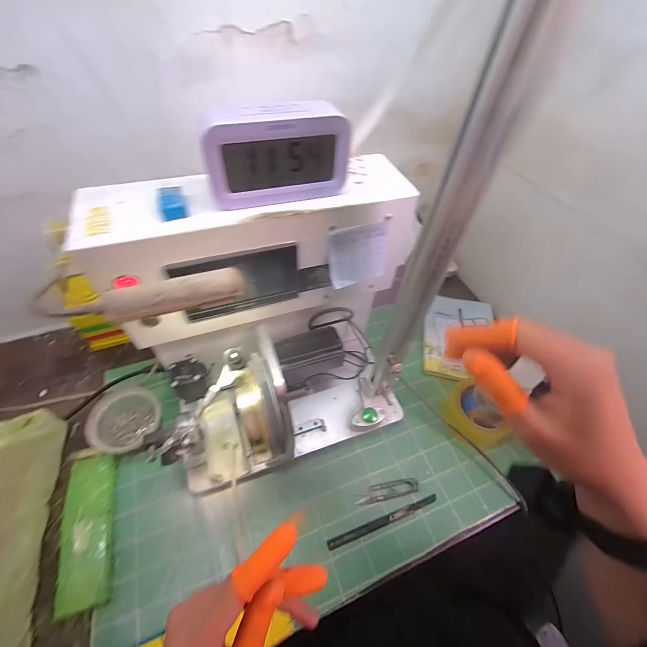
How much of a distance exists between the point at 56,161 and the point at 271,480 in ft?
1.947

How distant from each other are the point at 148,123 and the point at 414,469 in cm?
66.5

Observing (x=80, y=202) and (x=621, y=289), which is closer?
(x=80, y=202)

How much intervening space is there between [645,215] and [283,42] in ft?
1.944

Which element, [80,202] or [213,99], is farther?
[213,99]

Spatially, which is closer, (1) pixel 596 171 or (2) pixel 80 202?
(2) pixel 80 202

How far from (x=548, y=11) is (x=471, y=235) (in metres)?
0.588

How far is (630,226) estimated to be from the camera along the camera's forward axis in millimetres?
503

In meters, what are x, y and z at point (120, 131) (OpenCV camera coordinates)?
(-0.302, -0.287, 0.471)

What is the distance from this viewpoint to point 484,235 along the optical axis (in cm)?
69.8

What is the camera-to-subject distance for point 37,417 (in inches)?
18.16

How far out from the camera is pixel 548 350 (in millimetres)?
209

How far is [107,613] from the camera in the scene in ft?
1.266

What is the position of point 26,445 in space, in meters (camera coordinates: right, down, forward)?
(-0.403, 0.165, 0.429)

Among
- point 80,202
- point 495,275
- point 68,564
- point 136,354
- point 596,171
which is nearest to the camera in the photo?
point 80,202

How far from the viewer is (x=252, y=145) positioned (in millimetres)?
280

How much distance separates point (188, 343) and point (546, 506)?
0.472 m

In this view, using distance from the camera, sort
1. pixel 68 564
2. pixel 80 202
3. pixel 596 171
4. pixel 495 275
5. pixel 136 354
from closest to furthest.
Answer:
1. pixel 80 202
2. pixel 68 564
3. pixel 596 171
4. pixel 136 354
5. pixel 495 275

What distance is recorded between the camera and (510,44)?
18.5 cm

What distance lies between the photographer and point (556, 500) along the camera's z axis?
272mm

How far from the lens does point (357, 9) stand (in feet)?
1.408

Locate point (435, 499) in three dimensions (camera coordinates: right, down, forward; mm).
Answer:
(169, 264, 475)

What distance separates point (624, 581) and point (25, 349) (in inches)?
36.16
